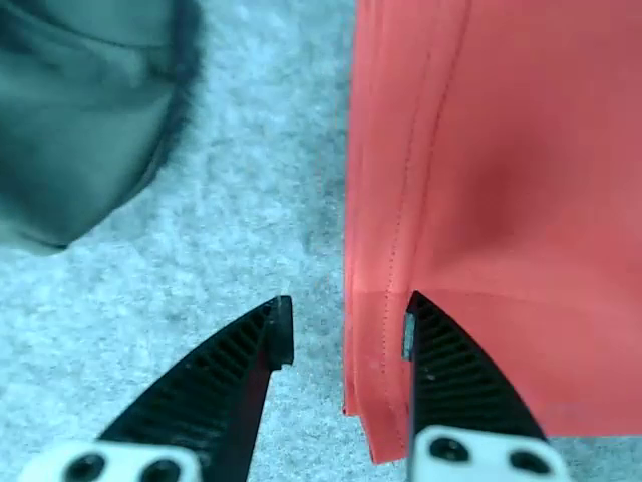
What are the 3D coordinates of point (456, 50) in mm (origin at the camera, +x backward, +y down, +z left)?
(-109, -44, -35)

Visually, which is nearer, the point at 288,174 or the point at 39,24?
the point at 39,24

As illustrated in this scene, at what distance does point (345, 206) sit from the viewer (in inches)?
5.24

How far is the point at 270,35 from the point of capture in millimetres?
111

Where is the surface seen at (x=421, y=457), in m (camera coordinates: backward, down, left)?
(-0.073, 0.035, -0.018)

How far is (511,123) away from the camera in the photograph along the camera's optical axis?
0.394ft

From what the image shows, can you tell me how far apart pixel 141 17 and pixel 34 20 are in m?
0.02

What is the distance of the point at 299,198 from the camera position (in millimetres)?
132

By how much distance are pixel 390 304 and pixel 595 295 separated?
0.07 meters

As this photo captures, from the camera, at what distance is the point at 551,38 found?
110 millimetres

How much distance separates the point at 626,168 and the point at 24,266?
17.9 centimetres

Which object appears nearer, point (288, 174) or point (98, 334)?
point (288, 174)

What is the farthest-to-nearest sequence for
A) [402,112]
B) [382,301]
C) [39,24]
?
[382,301], [402,112], [39,24]

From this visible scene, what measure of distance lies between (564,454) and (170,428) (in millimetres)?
186

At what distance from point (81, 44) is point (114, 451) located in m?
0.08

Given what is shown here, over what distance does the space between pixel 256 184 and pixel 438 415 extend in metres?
0.08

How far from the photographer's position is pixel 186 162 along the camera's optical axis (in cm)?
12.6

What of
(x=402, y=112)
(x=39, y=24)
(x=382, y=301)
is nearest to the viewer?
(x=39, y=24)

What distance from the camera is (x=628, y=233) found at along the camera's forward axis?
0.14 metres

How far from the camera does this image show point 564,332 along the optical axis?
149mm

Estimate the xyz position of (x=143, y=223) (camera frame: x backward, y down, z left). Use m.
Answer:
(-0.136, -0.004, 0.049)

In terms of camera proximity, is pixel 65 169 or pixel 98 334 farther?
pixel 98 334

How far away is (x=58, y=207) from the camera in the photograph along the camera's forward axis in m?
0.10
